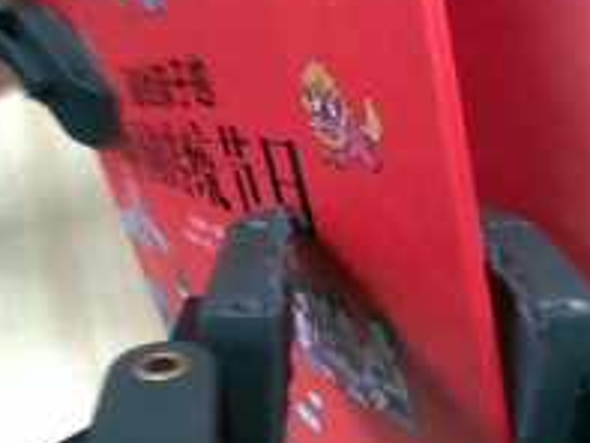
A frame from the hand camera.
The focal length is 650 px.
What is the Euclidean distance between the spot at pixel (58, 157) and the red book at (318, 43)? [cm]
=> Around 41.9 cm, point to point.
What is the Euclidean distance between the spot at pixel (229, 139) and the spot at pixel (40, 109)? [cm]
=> Around 41.5 cm, point to point.
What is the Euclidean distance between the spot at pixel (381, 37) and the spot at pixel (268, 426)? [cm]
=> Around 4.8 cm, point to point.
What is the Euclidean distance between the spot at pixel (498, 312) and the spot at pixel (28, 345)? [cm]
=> Around 34.6 cm, point to point.
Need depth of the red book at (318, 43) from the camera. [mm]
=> About 87 mm.
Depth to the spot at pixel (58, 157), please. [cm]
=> It's 46.9 cm away.
